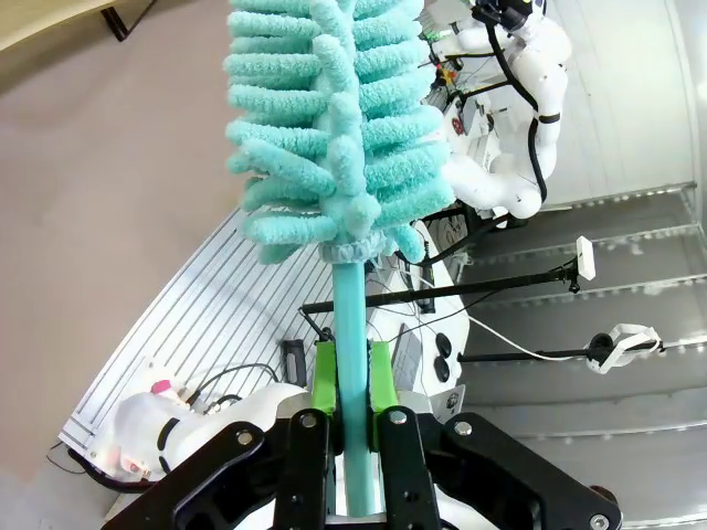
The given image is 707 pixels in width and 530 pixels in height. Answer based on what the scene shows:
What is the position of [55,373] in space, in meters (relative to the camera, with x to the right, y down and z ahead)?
(-0.434, 0.149, 0.457)

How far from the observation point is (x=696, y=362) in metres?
1.977

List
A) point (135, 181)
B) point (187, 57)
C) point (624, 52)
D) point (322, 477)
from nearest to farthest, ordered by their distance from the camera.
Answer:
1. point (322, 477)
2. point (135, 181)
3. point (187, 57)
4. point (624, 52)

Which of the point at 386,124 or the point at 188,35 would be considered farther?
the point at 188,35

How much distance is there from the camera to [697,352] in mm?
2003

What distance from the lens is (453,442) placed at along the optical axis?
0.315ft

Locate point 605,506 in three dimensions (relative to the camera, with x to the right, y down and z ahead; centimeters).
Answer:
(5.9, 5.5, 6.9)

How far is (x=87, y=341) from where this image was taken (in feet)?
1.670

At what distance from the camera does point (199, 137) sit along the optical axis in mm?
701

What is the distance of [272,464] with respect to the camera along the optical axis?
3.90 inches

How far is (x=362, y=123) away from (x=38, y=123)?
24.52 inches

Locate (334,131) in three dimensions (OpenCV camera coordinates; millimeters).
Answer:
(-5, -36, 99)

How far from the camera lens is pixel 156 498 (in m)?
0.077

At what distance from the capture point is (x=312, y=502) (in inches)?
3.11

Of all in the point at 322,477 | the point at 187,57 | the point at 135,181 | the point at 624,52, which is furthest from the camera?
the point at 624,52

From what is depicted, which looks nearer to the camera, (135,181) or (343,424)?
(343,424)

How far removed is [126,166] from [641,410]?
2927 mm

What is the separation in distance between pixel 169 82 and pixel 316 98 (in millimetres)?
716

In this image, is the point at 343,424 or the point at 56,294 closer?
the point at 343,424

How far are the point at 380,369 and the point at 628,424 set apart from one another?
2.809 metres

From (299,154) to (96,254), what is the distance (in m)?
0.571

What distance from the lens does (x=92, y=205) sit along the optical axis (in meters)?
0.524

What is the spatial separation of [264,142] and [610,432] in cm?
285.2
